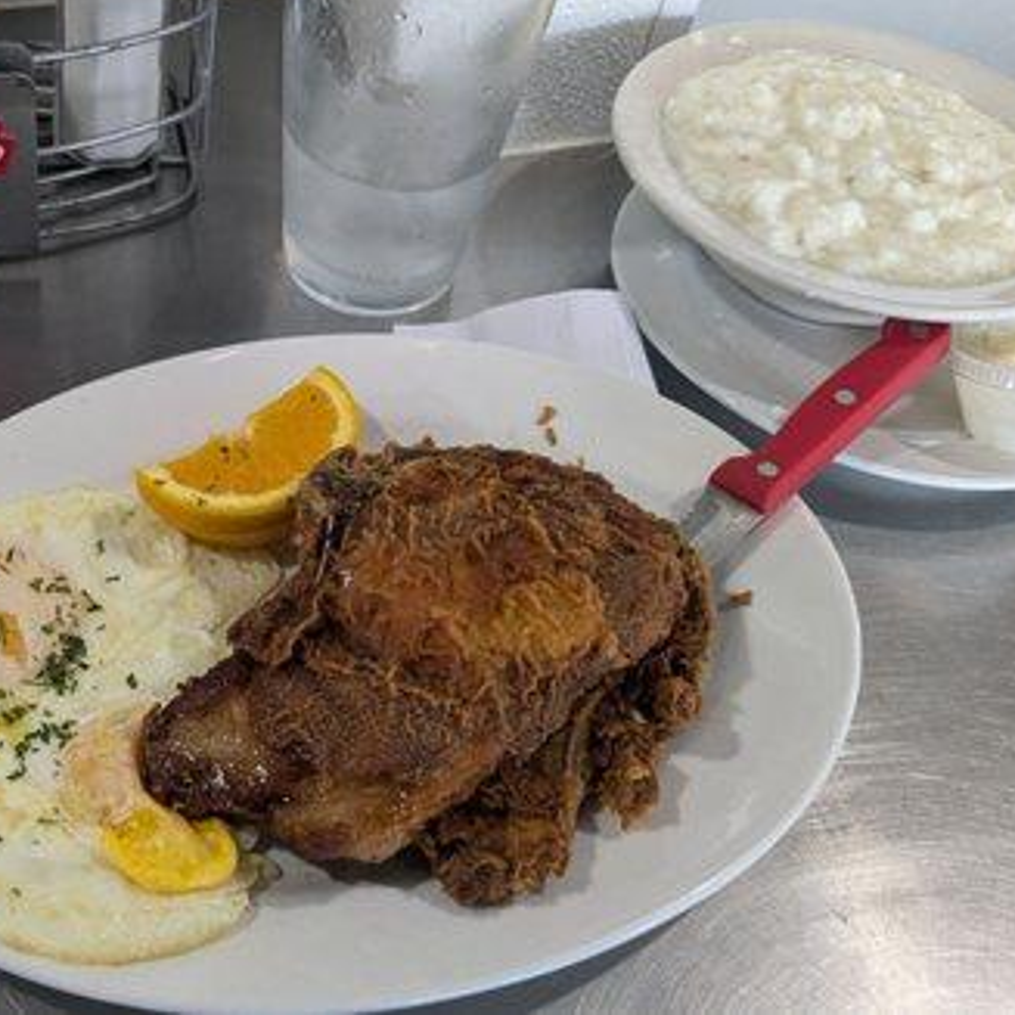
(1) Work out how far the fried pork chop located at column 423, row 650 is from the camera's viewpoint.
A. 21.3in B. 2.8in C. 10.8in D. 5.5in
Solution: A
(2) Tell me how wide the knife with red handle is.
Solution: 0.7in
(3) Set the gripper width for the fried pork chop located at column 423, row 650: how wide is it?
A. 41.9in B. 21.5in C. 11.0in D. 5.7in
Solution: D
